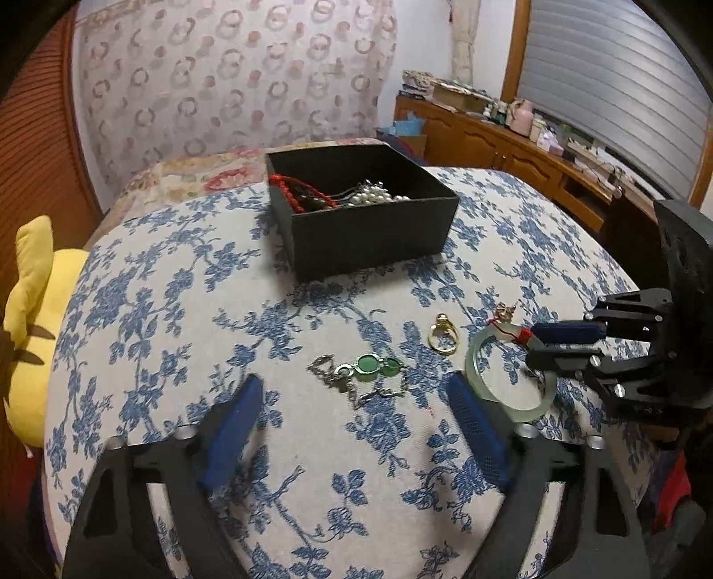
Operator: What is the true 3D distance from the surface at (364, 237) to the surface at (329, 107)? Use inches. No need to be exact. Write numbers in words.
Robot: Eighty-two inches.
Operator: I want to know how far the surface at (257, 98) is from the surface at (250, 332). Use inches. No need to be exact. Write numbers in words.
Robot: Seventy-nine inches.
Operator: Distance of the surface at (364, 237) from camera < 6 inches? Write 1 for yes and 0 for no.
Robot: 0
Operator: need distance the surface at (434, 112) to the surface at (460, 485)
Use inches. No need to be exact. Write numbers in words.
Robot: Eighty-two inches.
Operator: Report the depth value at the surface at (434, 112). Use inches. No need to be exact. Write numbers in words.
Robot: Sixty inches.
